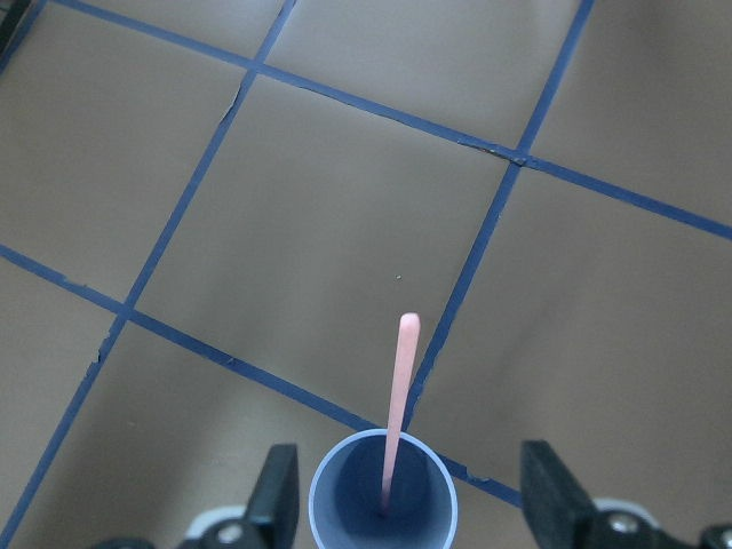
**What's the horizontal offset of the cup from the tool tip in this view in cm? Digits only. Positive means left.**
+1.8

**What's the distance to the cup from the camera position in cm? Digits only.**
36.4

**Before grasping, in my camera's picture, do I need to go up or down to point straight at the cup?**
down

